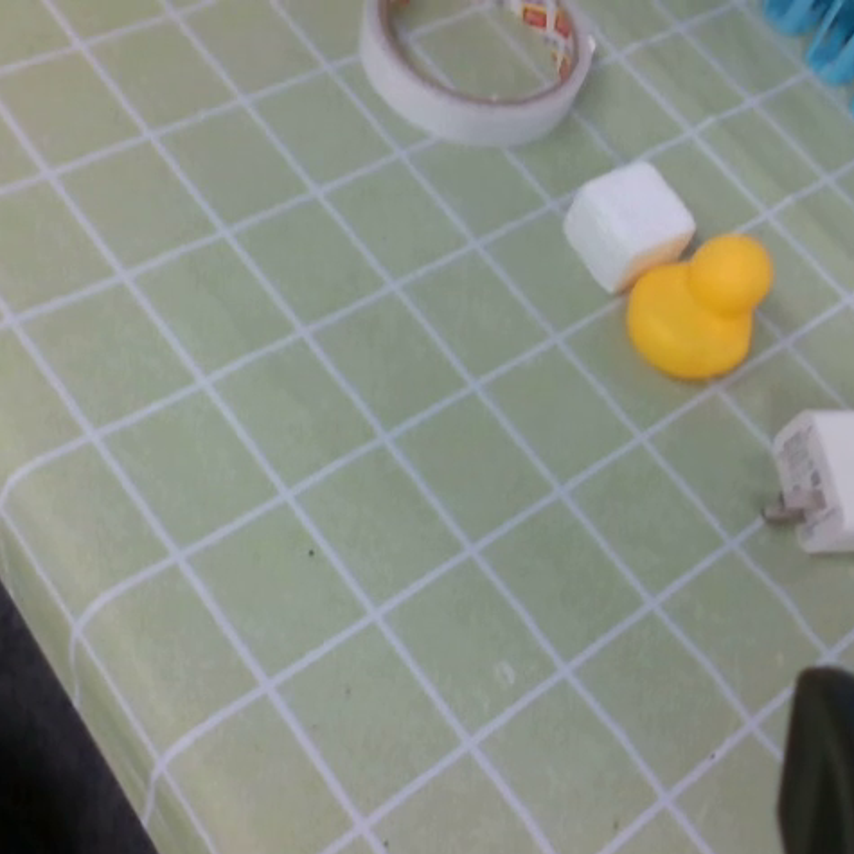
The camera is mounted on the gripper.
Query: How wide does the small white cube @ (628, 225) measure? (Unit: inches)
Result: 1.7
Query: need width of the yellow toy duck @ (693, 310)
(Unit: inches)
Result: 2.1
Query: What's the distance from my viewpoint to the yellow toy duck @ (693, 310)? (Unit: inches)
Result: 15.8
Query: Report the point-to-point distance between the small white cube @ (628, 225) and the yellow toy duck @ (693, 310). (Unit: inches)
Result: 1.6
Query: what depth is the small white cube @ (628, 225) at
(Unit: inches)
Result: 16.2
